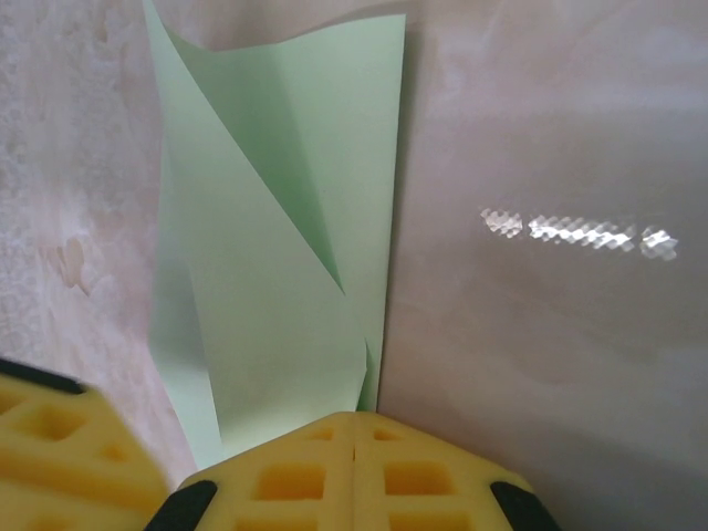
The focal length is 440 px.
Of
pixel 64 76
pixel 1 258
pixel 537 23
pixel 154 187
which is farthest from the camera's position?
pixel 1 258

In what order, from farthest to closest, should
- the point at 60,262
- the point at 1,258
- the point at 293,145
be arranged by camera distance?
1. the point at 1,258
2. the point at 60,262
3. the point at 293,145

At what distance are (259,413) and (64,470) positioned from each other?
0.139 feet

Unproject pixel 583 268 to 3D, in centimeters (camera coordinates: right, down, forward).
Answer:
(3.3, 0.0, 6.3)

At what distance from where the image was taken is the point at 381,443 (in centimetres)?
7.6

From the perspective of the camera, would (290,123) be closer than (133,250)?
Yes

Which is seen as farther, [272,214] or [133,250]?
[133,250]

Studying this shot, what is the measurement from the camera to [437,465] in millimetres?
69

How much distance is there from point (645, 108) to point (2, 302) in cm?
40.5

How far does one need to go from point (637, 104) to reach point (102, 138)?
18.0 centimetres

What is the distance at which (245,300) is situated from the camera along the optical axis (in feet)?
0.333

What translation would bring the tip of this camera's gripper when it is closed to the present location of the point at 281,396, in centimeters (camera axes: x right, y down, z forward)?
(-1.8, -0.6, 0.8)

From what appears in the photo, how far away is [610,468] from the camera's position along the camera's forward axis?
6.3 cm

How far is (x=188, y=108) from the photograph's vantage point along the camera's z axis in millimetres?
105

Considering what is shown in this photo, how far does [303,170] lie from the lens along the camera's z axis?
0.305 feet

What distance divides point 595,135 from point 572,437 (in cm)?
4.5

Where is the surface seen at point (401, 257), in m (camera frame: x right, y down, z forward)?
(0.009, -0.003, 0.083)

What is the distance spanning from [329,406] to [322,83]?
0.225ft

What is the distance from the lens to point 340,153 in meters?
0.090

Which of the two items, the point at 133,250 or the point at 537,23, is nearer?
the point at 537,23

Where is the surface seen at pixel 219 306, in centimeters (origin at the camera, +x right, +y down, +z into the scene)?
(-3.3, 0.9, 10.6)

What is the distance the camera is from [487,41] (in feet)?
0.224

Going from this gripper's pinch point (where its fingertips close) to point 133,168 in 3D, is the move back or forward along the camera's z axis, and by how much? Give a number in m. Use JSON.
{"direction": "forward", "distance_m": 0.061}

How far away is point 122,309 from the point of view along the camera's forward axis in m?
0.175

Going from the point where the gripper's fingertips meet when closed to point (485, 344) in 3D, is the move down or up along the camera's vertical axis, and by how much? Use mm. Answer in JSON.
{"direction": "up", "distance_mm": 23}

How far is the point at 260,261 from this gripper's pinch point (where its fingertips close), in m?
0.043

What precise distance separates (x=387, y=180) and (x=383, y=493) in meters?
0.054
